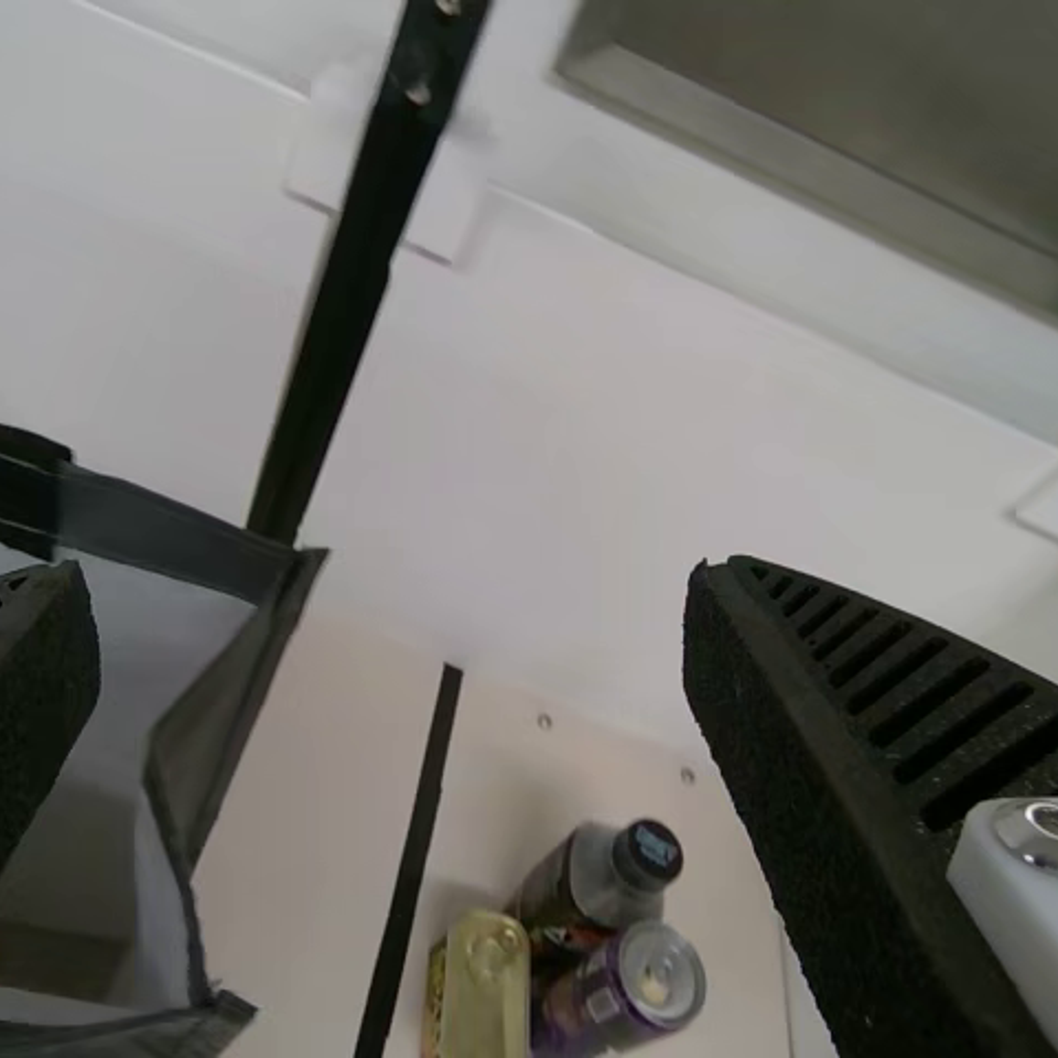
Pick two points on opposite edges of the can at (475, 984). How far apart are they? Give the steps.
Physical size ≈ 6.3 cm
Endpoints: (428, 984), (527, 984)
Apparent size = 527 - 428 = 99 px
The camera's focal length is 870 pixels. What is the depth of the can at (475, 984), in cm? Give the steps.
Distance from the camera = focal length * physical size / apparent size = 870 * 6.3 / 99 = 55.4 cm
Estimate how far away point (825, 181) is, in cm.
58.3
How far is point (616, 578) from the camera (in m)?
0.649
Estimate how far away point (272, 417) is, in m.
0.604
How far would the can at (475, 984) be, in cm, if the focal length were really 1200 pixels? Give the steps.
Distance from the camera = focal length * physical size / apparent size = 1200 * 6.3 / 99 = 76.4 cm
